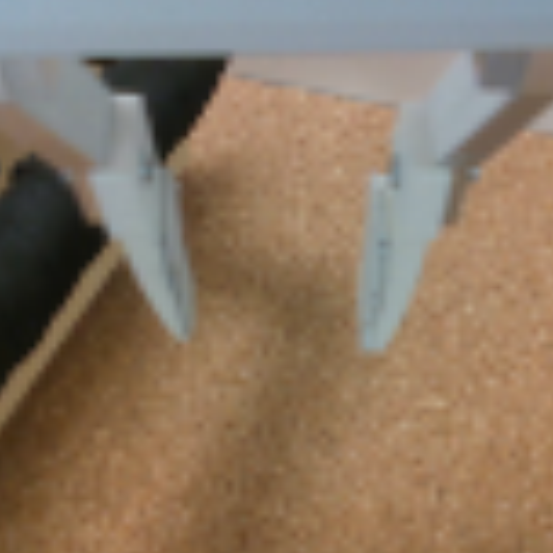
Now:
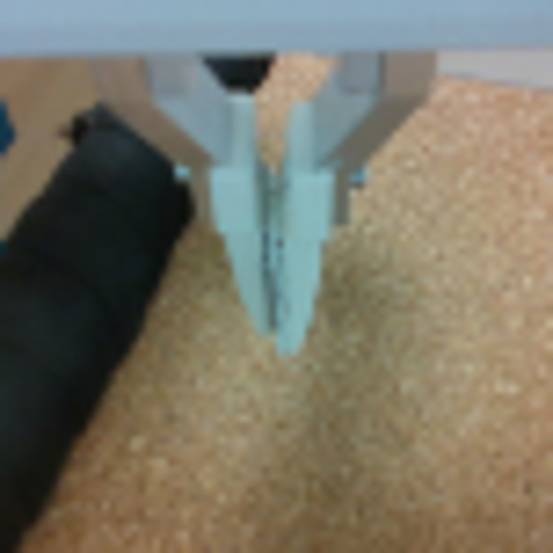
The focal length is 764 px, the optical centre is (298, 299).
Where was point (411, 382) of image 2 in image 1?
[349, 393]
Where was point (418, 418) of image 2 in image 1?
[351, 426]
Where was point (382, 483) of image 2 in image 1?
[309, 482]
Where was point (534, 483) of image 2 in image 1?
[446, 489]
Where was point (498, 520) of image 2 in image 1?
[408, 519]
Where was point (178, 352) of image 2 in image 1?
[148, 359]
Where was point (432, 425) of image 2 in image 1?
[363, 433]
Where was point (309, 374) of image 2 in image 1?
[259, 383]
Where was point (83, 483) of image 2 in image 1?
[54, 468]
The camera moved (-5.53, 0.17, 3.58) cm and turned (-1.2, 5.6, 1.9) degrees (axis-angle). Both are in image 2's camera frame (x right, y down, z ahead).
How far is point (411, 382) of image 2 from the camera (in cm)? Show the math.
Match in image 1: (349, 393)
Lens distortion: small
Corrected for the turn = (349, 393) rotated by (1.2, -5.6, -1.9) degrees = (277, 376)
Shift in x = 277 - 411 = -134 px
Pixels from centre = 277 - 298 = -21 px
Depth = (focal length * move right - pixels from centre * move ahead) / shift = (764 * (-5.53) - (-21) * 3.58) / (-134) = (-4224.92 - (-75.18)) / (-134) = -4149.74 / (-134) = 31.0 cm
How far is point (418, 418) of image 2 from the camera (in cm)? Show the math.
Match in image 1: (351, 426)
Lens distortion: small
Corrected for the turn = (351, 426) rotated by (1.2, -5.6, -1.9) degrees = (280, 409)
Shift in x = 280 - 418 = -138 px
Pixels from centre = 280 - 298 = -18 px
Depth = (focal length * move right - pixels from centre * move ahead) / shift = (764 * (-5.53) - (-18) * 3.58) / (-138) = (-4224.92 - (-64.44)) / (-138) = -4160.48 / (-138) = 30.1 cm
